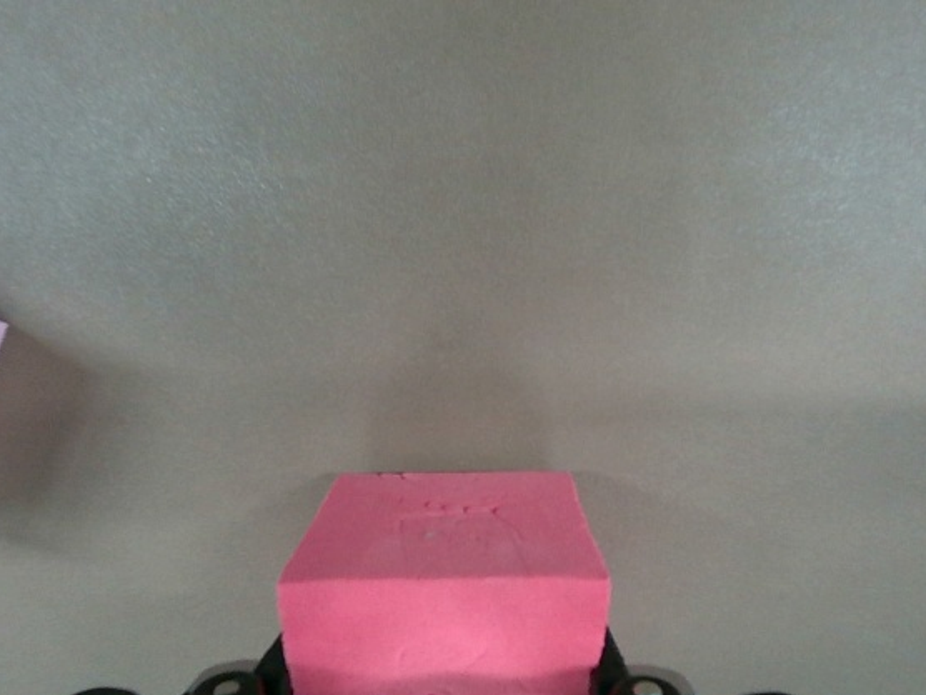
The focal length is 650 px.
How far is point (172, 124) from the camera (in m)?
0.164
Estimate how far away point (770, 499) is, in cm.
18.0
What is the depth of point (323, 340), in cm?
17.3
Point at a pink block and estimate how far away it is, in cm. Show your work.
Position in the image: (443, 599)
Opposite edges: (283, 635), (603, 635)
Apparent size = 603 − 283 = 320 px
Real size ≈ 5.7 cm
Depth = focal length × real size ÷ apparent size = 650 × 5.7 ÷ 320 = 11.6 cm
